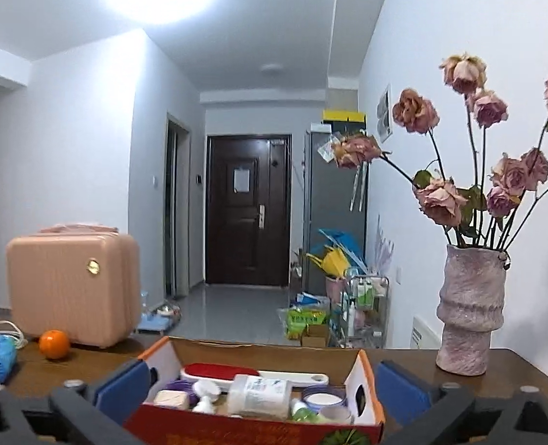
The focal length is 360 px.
Checking point (51, 4) against point (457, 333), the farther from the camera turns out to be point (51, 4).
The distance from point (457, 333) to point (20, 108) is 389 centimetres.
Point (20, 108) is at a depth of 284 centimetres.
Point (250, 196) lies at a distance from point (51, 4) of about 348 centimetres.
In this image, the depth of point (223, 27) is roughly 289 centimetres.
Measured in 3D, the distance from point (223, 27) to point (226, 343) is 307 centimetres.
The z-distance from the camera to point (250, 196) is 491 centimetres.
